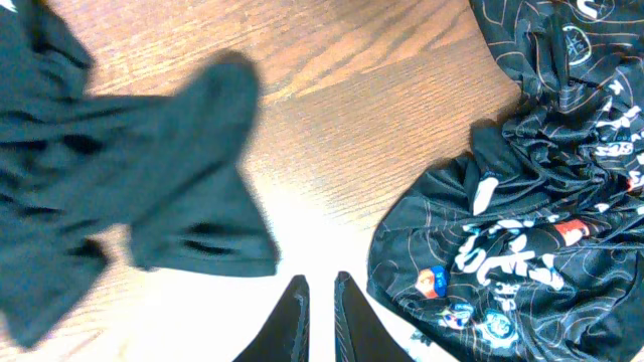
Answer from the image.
After the wrist spins the camera 180 degrees about its viewing axis, where does the black garment at (113, 160) appear, right or left? Right.
Hooking the black garment at (113, 160) and towing it leftward across the picture would take it which way, away from the centre or toward the centre? Away from the centre.
